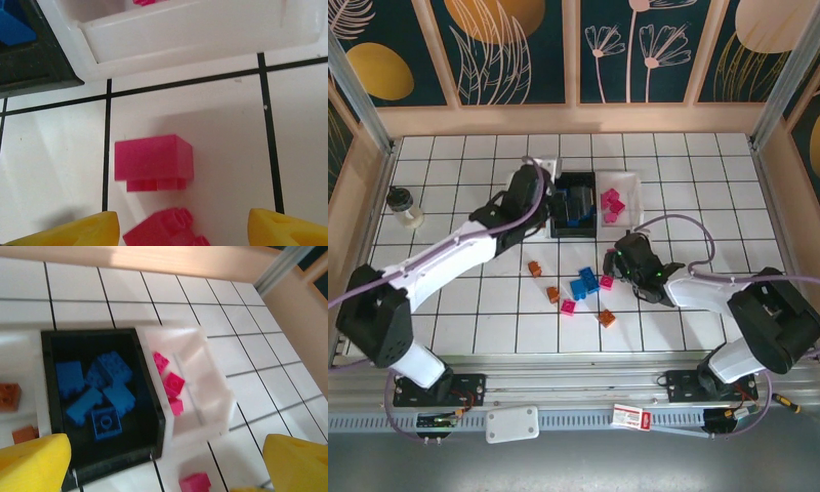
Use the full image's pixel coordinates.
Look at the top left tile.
**Question:** Estimate how far the tipped pink lego at (x=154, y=162) sits to the left or right of the gripper tips. Measure in cm.
**Answer:** left by 1.2 cm

**Question:** Estimate how far from the lens the tipped pink lego at (x=154, y=162) is. Measure in cm.
**Answer:** 10.1 cm

**Question:** Relative to the gripper, how far over to the left or right is the studded pink lego at (x=166, y=239)? Measure in cm.
**Answer:** left by 0.7 cm

